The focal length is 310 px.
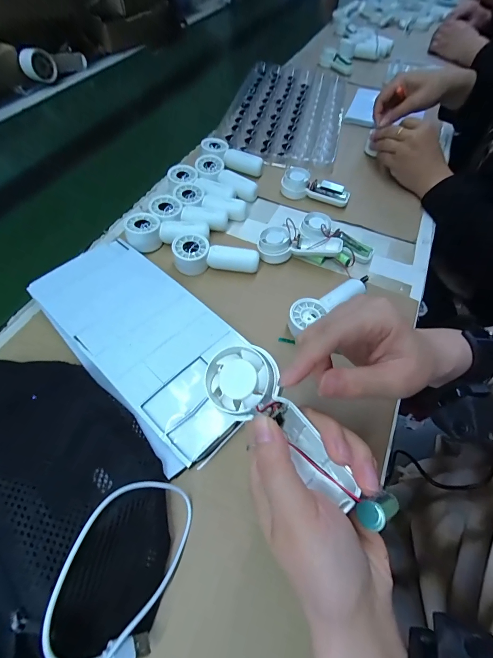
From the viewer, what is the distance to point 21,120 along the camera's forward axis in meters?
0.673

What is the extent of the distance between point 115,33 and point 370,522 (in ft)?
3.894

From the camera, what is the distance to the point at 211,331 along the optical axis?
13.40 inches

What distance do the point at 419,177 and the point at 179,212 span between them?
1.269 ft

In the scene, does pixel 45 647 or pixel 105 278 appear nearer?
pixel 45 647

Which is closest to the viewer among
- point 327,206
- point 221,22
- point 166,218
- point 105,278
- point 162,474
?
point 162,474

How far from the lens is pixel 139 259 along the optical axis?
1.317ft

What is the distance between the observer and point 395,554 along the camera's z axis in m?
0.325

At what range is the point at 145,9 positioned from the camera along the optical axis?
0.849 meters

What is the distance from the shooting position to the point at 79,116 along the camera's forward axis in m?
0.783

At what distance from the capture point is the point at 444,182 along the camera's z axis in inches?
18.65

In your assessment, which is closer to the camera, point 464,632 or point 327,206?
point 464,632

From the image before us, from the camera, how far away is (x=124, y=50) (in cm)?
85.9

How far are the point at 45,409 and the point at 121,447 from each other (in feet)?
0.233

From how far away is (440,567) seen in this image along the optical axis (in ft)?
0.928

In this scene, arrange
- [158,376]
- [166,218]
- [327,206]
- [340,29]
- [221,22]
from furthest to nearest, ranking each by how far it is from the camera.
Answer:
[221,22] → [340,29] → [327,206] → [166,218] → [158,376]

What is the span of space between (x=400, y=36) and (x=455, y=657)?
1.425 m

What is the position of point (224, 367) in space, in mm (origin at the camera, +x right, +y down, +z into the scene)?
(-14, 24, 192)

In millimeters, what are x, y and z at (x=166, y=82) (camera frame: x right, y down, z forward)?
(-257, -790, 988)

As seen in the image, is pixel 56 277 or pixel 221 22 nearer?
pixel 56 277

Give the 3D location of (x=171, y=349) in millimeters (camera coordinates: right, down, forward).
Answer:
(-80, 22, 327)

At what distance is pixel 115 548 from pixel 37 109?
890 millimetres

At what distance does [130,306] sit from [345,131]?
602mm
